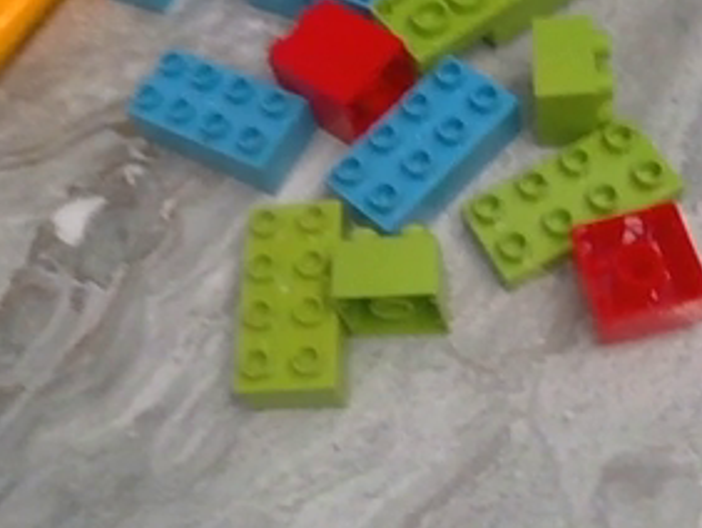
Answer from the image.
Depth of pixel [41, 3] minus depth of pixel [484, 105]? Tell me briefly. Roughly 6.2 cm farther from the camera.
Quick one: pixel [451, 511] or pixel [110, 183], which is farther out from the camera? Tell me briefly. pixel [110, 183]
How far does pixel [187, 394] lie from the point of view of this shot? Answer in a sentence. The depth is 32.1 cm.
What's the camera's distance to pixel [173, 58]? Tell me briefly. Roughly 35.9 cm from the viewpoint.
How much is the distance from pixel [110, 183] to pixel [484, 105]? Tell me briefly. Best guess: 14.4 cm.
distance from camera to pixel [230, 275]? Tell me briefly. Somewhere near 33.7 cm.
